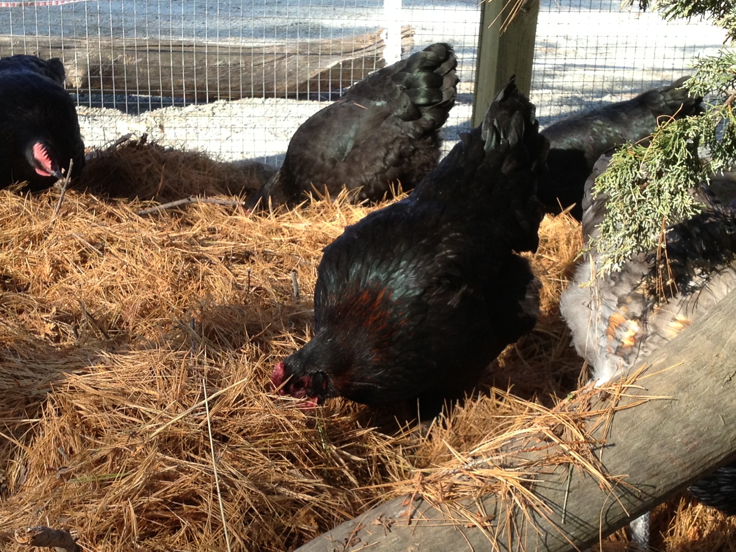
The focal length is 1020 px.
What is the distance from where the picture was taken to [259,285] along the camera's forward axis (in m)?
4.33

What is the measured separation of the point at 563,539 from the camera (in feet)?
7.71

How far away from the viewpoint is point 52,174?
5.03 meters

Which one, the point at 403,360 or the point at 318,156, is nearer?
the point at 403,360

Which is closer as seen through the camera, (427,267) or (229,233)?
(427,267)

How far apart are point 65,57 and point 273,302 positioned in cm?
435

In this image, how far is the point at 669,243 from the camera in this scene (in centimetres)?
374

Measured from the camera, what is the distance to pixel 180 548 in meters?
2.63

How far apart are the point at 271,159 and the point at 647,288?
11.9 feet

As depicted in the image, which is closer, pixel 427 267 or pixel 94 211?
pixel 427 267

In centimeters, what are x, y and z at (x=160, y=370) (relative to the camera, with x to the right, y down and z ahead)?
(-68, 31, 328)

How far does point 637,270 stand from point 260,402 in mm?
1461

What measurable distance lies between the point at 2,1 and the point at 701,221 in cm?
792

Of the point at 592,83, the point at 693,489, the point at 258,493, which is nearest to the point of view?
the point at 258,493

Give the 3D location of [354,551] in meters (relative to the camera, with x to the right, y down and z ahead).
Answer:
(-0.03, 0.64, 2.32)

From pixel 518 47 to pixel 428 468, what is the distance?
10.5 ft

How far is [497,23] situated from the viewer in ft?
17.4

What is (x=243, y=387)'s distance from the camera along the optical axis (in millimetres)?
3266

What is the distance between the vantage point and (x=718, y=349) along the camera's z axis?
234 cm

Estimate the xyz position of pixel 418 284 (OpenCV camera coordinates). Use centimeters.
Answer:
(17, 3, 355)

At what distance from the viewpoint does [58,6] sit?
9.56 meters

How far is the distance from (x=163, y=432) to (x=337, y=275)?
1016mm

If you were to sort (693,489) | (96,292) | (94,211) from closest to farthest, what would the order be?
(693,489), (96,292), (94,211)
